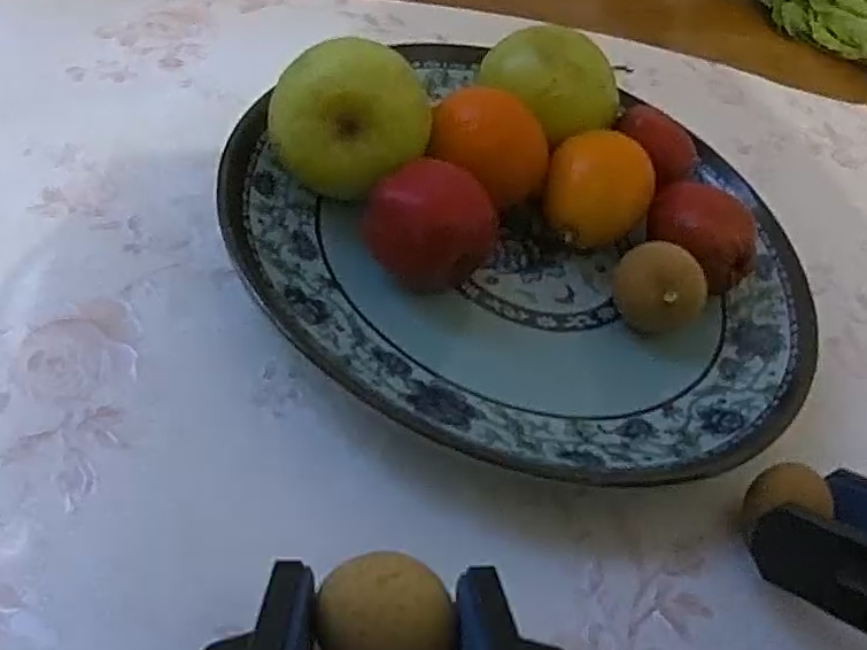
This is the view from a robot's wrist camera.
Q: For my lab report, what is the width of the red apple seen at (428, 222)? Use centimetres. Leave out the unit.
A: 3.1
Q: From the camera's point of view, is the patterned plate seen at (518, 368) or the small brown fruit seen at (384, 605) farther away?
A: patterned plate
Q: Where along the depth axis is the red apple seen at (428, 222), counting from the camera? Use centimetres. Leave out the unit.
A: 15.9
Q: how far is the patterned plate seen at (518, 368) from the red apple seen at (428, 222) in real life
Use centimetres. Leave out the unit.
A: 4.1
